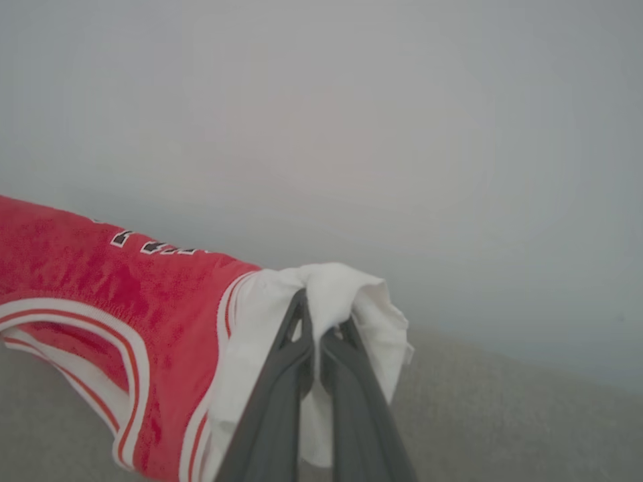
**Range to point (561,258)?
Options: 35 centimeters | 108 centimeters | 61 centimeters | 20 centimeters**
35 centimeters

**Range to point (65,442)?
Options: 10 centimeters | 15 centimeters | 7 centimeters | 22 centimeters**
22 centimeters

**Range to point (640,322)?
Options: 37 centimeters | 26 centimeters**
37 centimeters

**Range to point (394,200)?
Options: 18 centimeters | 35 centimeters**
35 centimeters

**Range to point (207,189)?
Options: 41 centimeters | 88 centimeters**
41 centimeters

